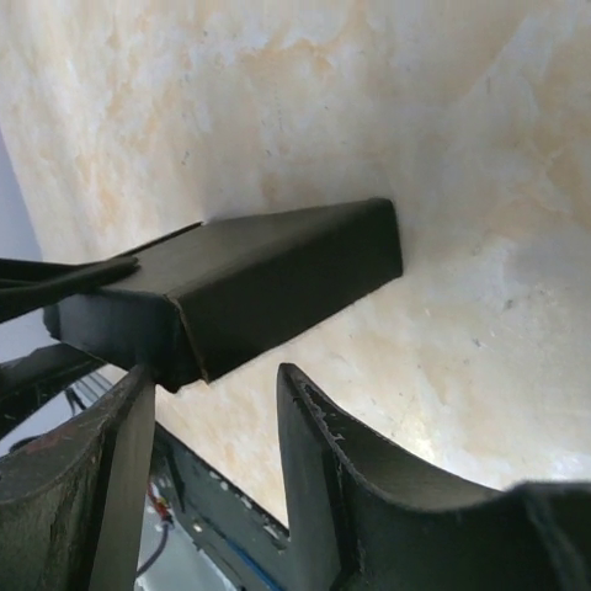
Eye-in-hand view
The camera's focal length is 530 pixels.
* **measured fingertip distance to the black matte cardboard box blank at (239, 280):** 3 cm.
